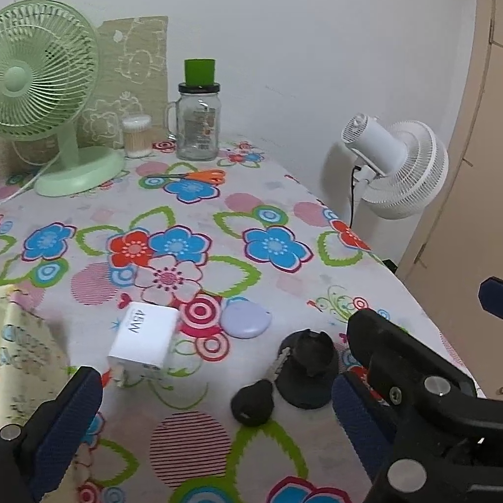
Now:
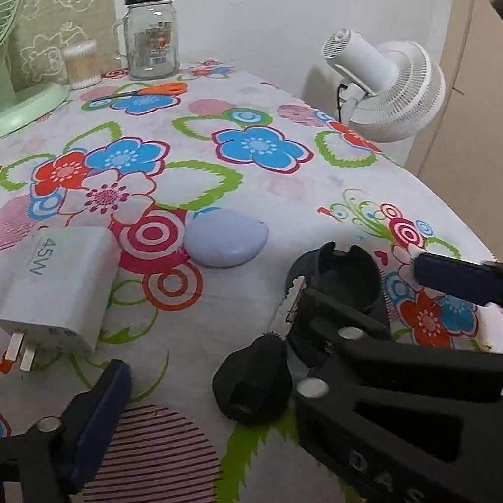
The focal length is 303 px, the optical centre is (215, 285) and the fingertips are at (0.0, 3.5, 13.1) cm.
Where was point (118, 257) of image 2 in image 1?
[179, 325]
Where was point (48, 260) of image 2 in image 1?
[140, 324]
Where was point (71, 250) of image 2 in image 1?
[156, 321]
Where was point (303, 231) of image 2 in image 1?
[294, 317]
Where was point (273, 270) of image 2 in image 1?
[272, 342]
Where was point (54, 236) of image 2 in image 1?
[143, 309]
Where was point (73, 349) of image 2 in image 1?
[151, 377]
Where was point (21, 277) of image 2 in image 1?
[122, 332]
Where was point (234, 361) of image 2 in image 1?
[243, 392]
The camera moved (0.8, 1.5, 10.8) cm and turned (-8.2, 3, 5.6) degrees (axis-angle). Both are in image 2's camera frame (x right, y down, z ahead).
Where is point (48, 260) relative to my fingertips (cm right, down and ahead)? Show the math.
Same point in image 1: (140, 324)
Lens distortion: too large to triangulate
Estimated depth: about 12.6 cm
Right of the camera: about -7.8 cm
Down from the camera: about -1.2 cm
From the fingertips = (right, down, depth) - fingertips = (-7.8, -1.2, 12.6) - (0.0, 3.5, 13.1) = (-7.8, -4.7, -0.5) cm
Between the fingers? no
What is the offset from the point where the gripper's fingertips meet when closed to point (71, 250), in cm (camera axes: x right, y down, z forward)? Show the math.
Same point in image 1: (156, 321)
Lens distortion: too large to triangulate
Estimated depth: about 12.9 cm
Right of the camera: about -6.7 cm
Down from the camera: about -1.6 cm
From the fingertips = (right, down, depth) - fingertips = (-6.7, -1.6, 12.9) - (0.0, 3.5, 13.1) = (-6.7, -5.1, -0.2) cm
Between the fingers? no
